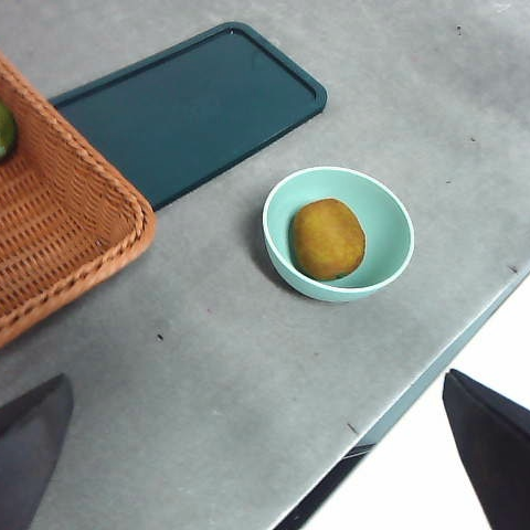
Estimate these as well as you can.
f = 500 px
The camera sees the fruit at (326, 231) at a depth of 39.8 centimetres.
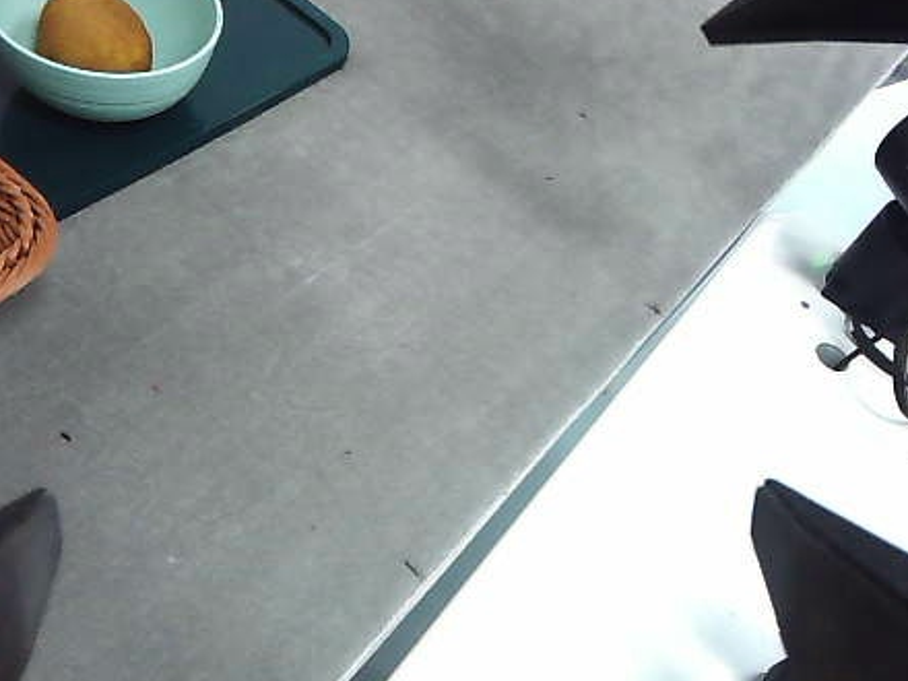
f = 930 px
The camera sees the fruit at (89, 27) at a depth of 48.5 centimetres.
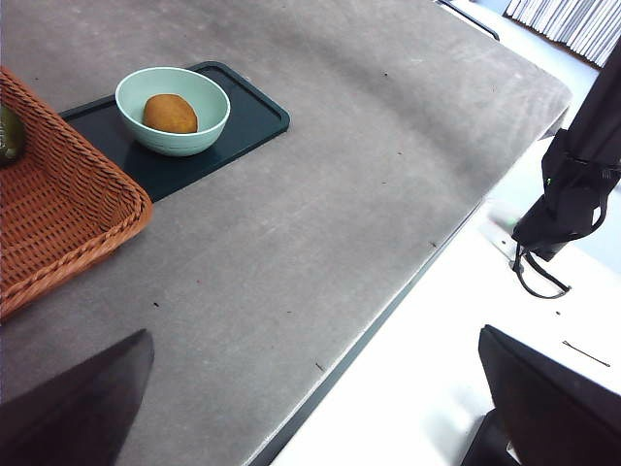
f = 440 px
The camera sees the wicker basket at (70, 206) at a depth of 42.7 centimetres.
